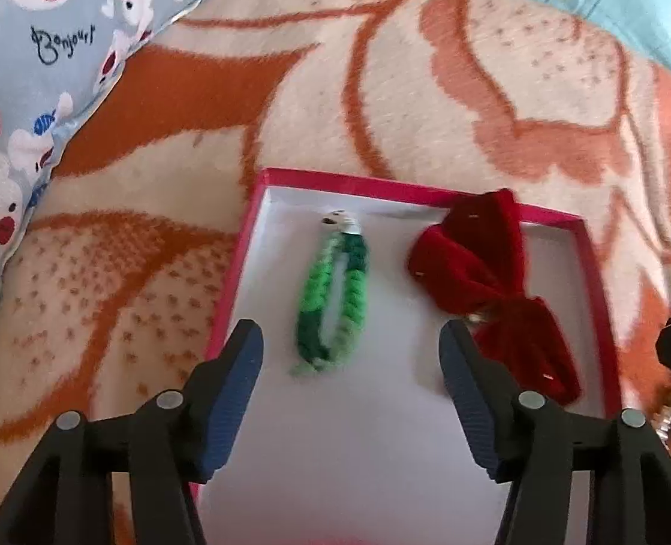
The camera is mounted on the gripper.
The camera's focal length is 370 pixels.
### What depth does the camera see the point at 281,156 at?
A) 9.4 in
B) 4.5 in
A

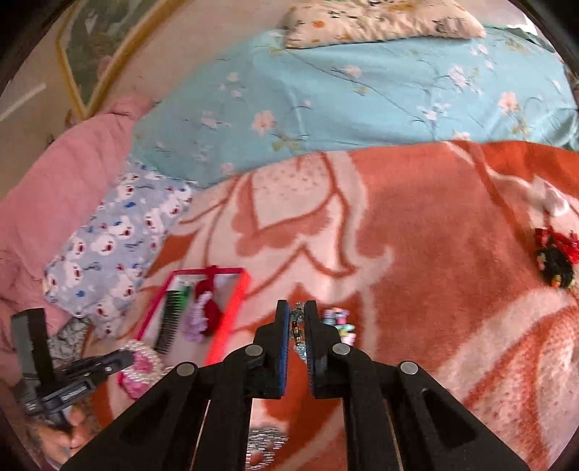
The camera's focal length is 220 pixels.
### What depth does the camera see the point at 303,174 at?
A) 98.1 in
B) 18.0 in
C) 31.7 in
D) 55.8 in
B

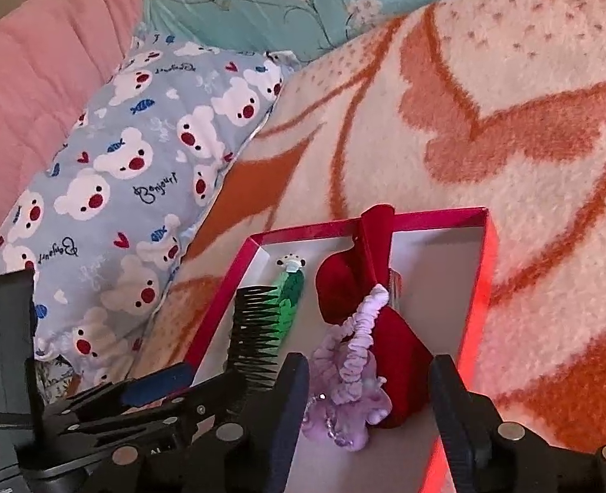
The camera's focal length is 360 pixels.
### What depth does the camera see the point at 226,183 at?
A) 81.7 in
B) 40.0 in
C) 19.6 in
C

